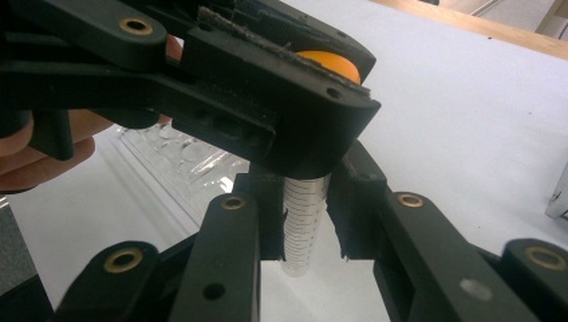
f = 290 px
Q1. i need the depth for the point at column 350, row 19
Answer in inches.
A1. 16.0 inches

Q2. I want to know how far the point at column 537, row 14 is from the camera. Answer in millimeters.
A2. 1917 millimeters

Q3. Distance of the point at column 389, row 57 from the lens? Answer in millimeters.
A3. 341 millimeters

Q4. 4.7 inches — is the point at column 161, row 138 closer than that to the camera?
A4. no

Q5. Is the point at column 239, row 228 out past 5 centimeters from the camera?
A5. yes

